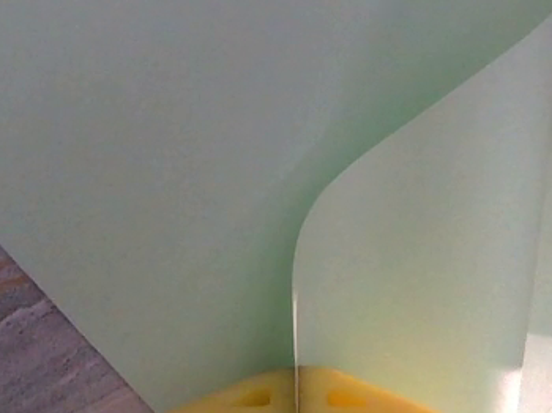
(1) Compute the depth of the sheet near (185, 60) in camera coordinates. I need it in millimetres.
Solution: About 88 mm
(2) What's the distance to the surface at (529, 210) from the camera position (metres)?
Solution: About 0.111 m
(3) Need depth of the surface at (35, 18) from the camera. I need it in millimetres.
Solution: About 81 mm
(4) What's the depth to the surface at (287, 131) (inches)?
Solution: About 3.7 in
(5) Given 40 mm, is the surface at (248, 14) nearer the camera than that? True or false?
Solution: False
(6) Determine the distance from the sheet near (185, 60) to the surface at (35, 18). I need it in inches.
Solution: About 0.8 in
